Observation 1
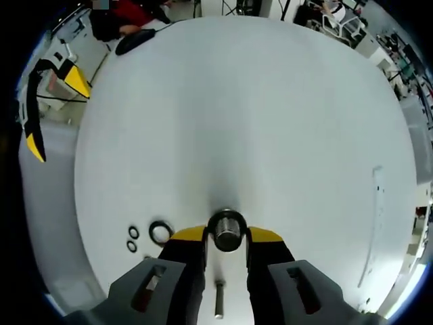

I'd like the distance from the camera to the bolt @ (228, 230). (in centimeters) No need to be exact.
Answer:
Approximately 9 centimetres
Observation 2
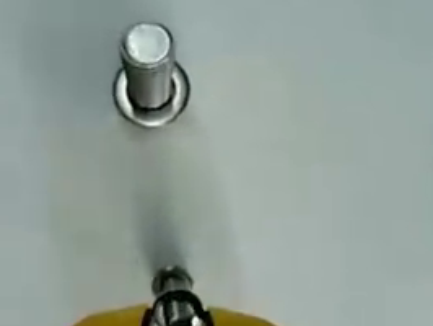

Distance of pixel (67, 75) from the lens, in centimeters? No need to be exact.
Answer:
Approximately 17 centimetres
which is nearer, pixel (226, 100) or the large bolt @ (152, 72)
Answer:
The large bolt @ (152, 72)
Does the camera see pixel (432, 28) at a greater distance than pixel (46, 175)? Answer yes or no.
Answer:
Yes
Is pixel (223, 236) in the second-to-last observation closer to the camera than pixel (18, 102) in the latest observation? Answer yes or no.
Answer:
Yes
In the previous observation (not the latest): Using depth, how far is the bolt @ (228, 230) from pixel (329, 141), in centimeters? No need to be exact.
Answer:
Approximately 19 centimetres
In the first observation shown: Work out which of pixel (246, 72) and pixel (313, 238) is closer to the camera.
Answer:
Pixel (313, 238)
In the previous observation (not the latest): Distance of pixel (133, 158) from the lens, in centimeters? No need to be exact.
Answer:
Approximately 16 centimetres
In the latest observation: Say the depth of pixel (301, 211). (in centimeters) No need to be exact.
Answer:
Approximately 18 centimetres
